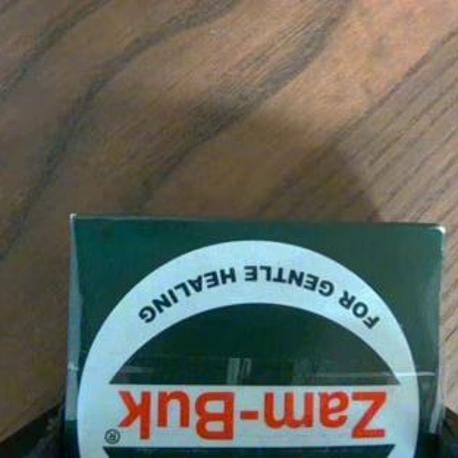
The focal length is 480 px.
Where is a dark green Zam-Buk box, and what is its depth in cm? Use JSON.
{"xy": [253, 391], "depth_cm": 7.8}
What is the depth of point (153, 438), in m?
0.077
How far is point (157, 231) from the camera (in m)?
0.080
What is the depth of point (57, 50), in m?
0.102
